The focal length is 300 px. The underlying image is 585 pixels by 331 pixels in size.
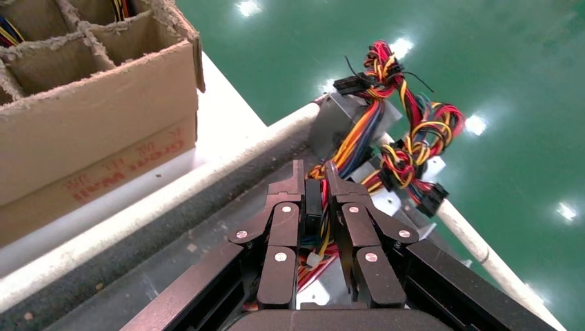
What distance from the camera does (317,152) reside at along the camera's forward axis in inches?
19.90

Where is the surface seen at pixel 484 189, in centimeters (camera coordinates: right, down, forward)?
(107.0, 11.6, 168.1)

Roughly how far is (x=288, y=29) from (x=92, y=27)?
5.213 feet

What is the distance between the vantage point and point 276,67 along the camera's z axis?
5.446ft

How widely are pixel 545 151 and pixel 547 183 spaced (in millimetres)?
243

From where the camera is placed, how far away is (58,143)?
0.343m

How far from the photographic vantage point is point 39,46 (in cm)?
34.2

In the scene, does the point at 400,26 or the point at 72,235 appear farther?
the point at 400,26

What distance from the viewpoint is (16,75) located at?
35.0cm

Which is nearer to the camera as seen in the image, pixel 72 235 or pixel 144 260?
pixel 144 260

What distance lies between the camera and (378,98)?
36.6 cm

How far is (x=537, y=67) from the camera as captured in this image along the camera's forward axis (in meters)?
2.295

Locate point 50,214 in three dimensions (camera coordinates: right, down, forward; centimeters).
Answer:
(-38.1, 7.2, 46.5)

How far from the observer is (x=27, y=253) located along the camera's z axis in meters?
0.462

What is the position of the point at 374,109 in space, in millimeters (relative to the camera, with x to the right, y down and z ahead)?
(93, -69, 351)

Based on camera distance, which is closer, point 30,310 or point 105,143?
point 30,310

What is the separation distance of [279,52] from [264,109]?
1.336ft

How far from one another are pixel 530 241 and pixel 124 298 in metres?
1.936

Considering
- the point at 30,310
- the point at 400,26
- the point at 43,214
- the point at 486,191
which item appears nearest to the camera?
the point at 30,310

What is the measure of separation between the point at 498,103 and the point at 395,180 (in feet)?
7.164

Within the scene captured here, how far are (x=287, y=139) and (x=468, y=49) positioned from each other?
7.516 ft

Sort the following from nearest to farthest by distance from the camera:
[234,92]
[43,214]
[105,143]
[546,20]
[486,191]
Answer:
[105,143]
[43,214]
[234,92]
[486,191]
[546,20]

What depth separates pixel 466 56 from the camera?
2139 mm
